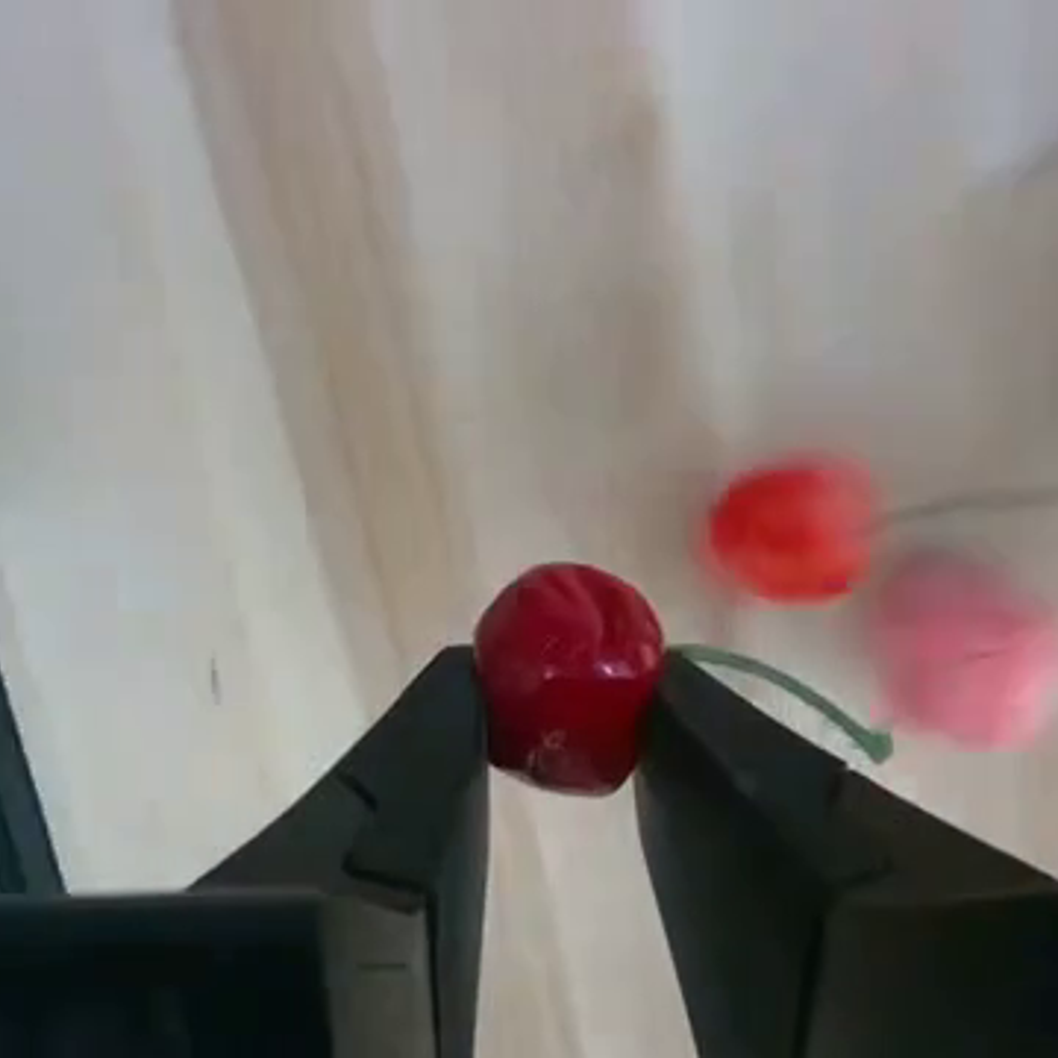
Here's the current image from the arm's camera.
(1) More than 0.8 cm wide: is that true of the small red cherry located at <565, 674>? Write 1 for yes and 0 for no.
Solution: 1
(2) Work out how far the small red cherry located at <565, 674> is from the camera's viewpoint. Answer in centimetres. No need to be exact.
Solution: 9 cm
